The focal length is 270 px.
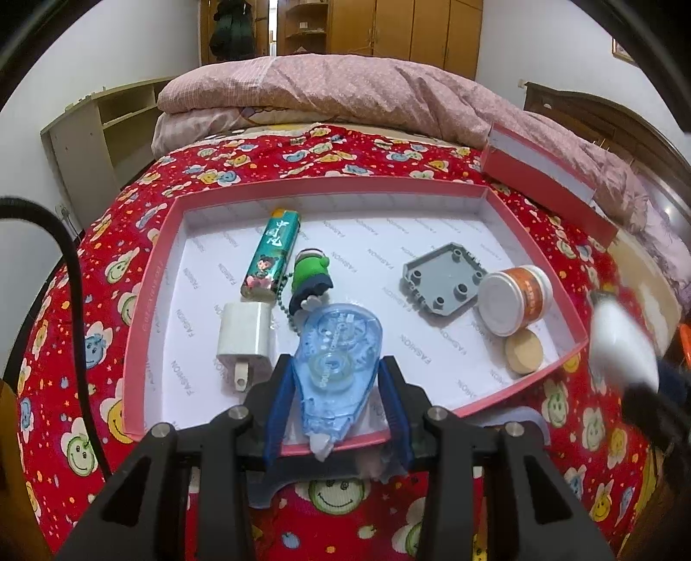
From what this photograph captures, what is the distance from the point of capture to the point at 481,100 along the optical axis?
1.702ft

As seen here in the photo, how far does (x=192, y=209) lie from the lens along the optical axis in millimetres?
179

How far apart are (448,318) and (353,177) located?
12.7 centimetres

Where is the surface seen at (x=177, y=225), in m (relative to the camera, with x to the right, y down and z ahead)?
(-0.118, -0.052, 0.170)

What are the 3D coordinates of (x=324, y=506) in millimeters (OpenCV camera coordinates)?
(-5, 100, 96)

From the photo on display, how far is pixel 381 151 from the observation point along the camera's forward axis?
0.364 metres

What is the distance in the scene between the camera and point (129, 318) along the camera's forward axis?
0.138 m

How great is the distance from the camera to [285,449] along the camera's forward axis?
0.281 feet

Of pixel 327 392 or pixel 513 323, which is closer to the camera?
pixel 327 392

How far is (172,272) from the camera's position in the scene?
6.22 inches

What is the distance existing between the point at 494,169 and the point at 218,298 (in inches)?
16.12

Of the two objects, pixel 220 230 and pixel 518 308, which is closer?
pixel 518 308

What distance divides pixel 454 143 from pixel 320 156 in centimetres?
47.2

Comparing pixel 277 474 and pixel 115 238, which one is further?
pixel 115 238

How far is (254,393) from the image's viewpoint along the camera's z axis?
0.297 ft

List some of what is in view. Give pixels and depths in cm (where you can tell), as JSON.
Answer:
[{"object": "charger", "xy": [245, 335], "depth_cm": 11.7}, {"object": "red tray", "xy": [142, 302], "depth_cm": 11.8}, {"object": "blue tape dispenser", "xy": [334, 357], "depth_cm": 11.3}, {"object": "lighter", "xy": [272, 259], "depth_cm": 16.4}, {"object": "bedspread", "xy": [91, 338]}]

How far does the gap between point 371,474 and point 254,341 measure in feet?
0.264

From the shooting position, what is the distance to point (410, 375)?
0.448ft
